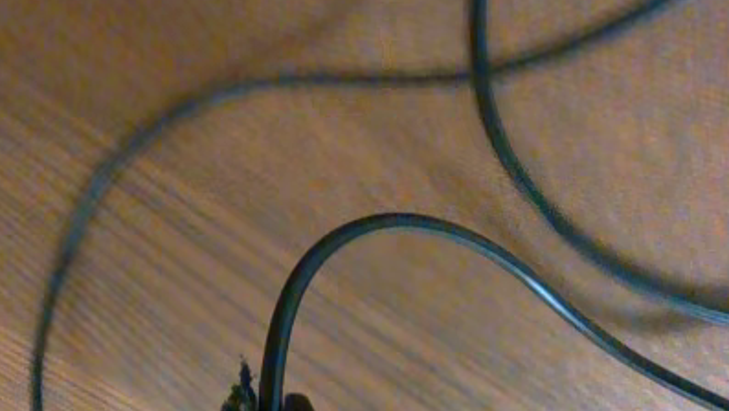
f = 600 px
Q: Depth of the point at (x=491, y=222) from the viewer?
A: 5.7 inches
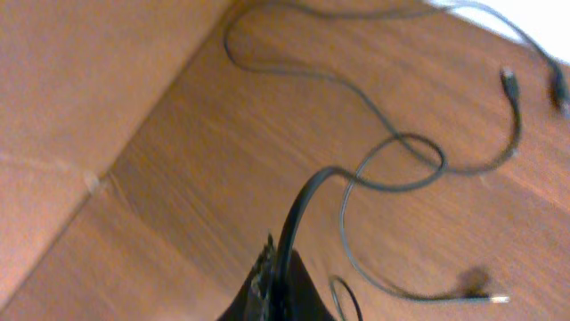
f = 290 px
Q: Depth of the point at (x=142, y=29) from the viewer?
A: 12.4 inches
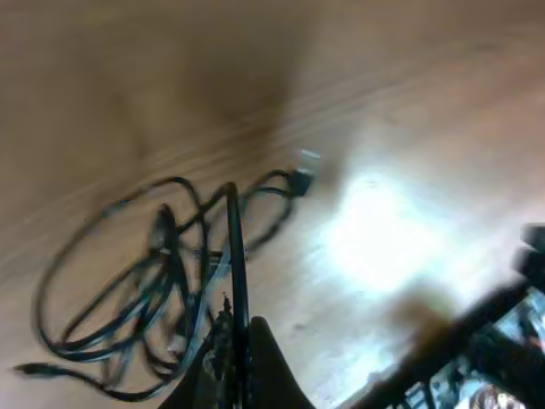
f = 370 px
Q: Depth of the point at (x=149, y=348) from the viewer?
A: 12.3 inches
